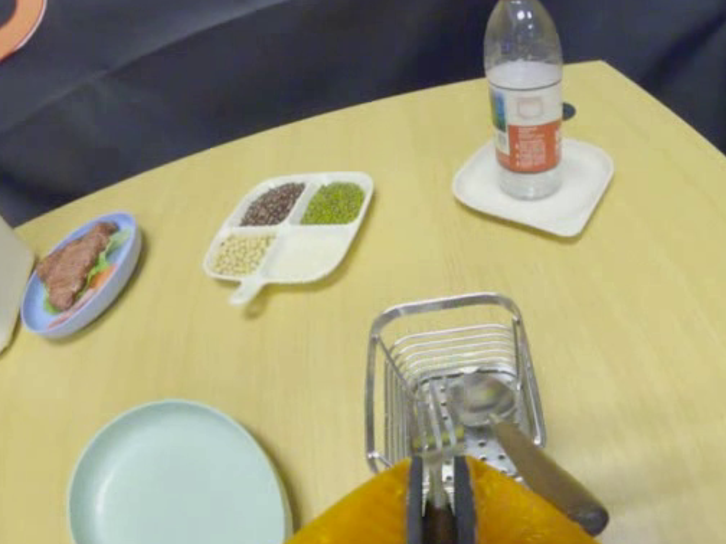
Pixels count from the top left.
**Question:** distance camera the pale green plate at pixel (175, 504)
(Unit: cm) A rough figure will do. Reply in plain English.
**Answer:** About 27 cm from the camera.

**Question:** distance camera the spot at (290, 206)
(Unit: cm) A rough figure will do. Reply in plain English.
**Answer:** About 48 cm from the camera.

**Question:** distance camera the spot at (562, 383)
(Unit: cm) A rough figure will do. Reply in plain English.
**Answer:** About 27 cm from the camera.

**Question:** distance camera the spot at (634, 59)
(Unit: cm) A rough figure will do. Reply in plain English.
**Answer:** About 64 cm from the camera.

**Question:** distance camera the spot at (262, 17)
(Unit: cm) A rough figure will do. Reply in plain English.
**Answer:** About 63 cm from the camera.

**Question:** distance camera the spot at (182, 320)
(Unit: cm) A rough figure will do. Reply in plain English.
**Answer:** About 41 cm from the camera.

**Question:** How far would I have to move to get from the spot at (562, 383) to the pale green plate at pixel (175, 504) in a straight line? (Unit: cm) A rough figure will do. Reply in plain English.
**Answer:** ~28 cm

